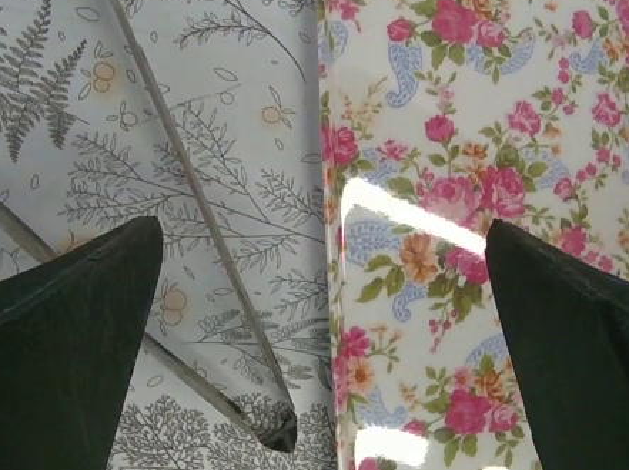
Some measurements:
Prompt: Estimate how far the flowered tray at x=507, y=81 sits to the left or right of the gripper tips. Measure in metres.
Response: Something like 0.095 m to the right.

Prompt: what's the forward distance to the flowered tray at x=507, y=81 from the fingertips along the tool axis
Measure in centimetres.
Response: Looks like 14.4 cm.

